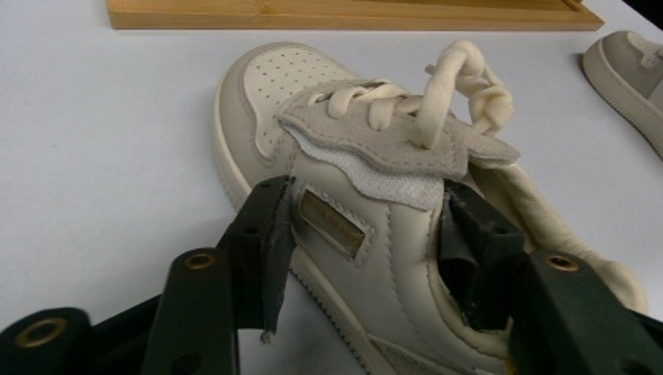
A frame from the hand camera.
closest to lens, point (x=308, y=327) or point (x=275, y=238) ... point (x=275, y=238)
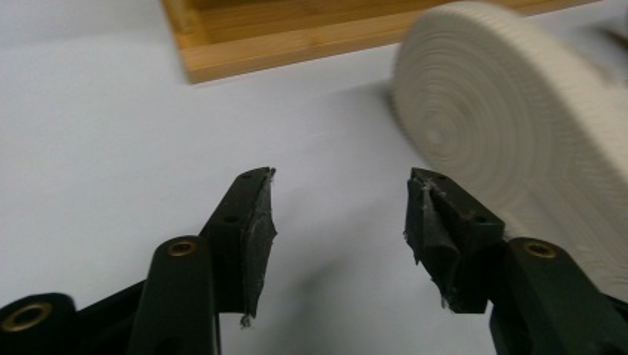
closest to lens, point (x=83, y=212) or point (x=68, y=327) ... point (x=68, y=327)
